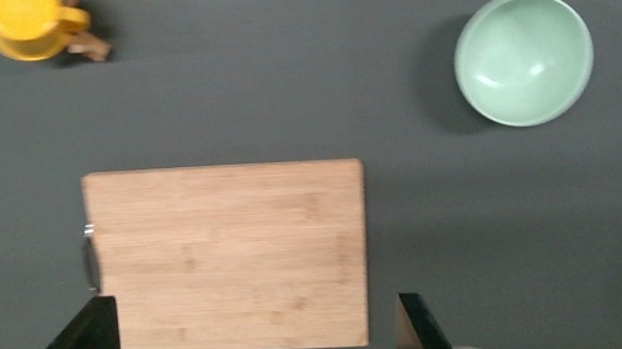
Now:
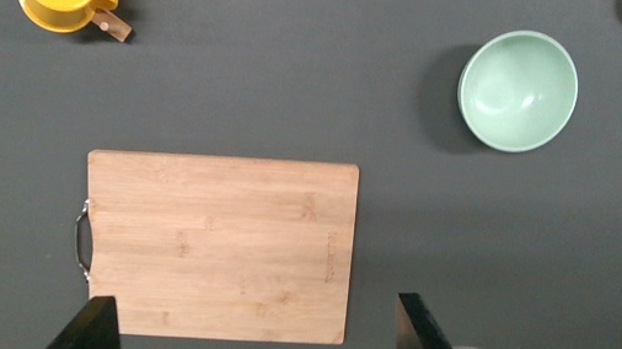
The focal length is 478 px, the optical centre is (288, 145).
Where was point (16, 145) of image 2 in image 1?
[14, 177]
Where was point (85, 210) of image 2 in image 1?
[88, 235]
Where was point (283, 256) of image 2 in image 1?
[292, 261]
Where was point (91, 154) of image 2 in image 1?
[86, 178]
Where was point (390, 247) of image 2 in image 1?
[405, 241]
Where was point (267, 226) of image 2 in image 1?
[272, 232]
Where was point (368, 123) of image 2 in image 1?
[365, 113]
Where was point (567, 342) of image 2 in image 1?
[613, 323]
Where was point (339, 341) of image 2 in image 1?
[363, 342]
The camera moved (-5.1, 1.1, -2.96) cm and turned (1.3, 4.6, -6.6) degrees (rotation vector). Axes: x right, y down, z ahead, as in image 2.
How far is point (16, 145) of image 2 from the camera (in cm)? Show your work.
In image 1: (14, 177)
Lens distortion: small
Without the rotation = (14, 177) rotated by (-1.3, -4.6, 6.6) degrees = (-42, 154)
Parallax in x = -42 - 16 = -58 px
Pixels from centre = -42 - 288 = -330 px
Depth = (focal length × move right - pixels from centre × move ahead) / parallax = (478 × (-5.1) - (-330) × (-2.96)) / (-58) = (-2437.8 - 976.8) / (-58) = -3414.6 / (-58) = 58.9 cm
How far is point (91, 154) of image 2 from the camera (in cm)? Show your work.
In image 1: (86, 178)
Lens distortion: small
Without the rotation = (86, 178) rotated by (-1.3, -4.6, 6.6) degrees = (36, 164)
Parallax in x = 36 - 91 = -55 px
Pixels from centre = 36 - 288 = -252 px
Depth = (focal length × move right - pixels from centre × move ahead) / parallax = (478 × (-5.1) - (-252) × (-2.96)) / (-55) = (-2437.8 - 745.92) / (-55) = -3183.72 / (-55) = 57.9 cm
